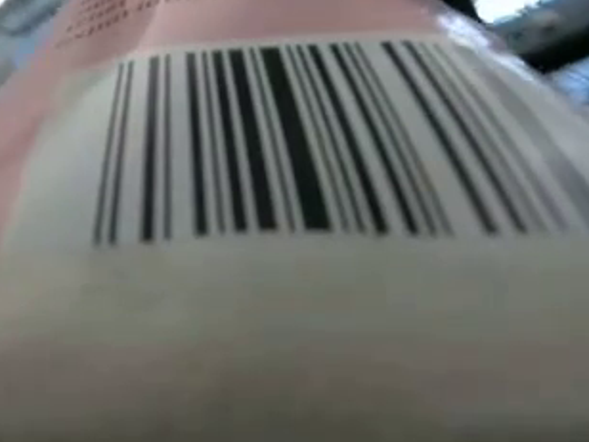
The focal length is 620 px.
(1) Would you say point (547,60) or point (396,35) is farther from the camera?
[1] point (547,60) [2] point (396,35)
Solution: 1
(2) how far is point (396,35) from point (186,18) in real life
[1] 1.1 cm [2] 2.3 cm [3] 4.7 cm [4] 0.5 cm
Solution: 2
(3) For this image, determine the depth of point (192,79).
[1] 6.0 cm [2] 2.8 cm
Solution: 1
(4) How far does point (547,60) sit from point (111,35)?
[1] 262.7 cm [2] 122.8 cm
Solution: 2
